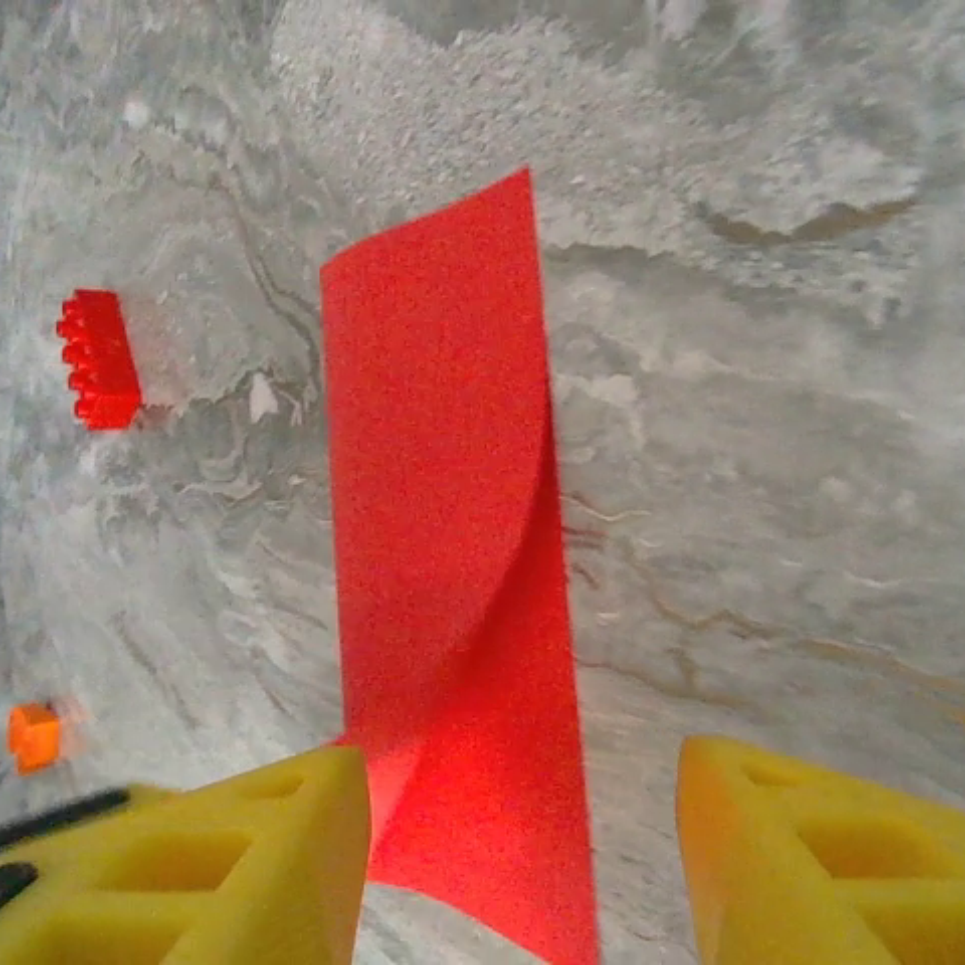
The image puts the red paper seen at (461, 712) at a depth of 21.1 cm.
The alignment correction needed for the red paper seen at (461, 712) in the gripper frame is 1.5 cm to the left and 7.4 cm down.
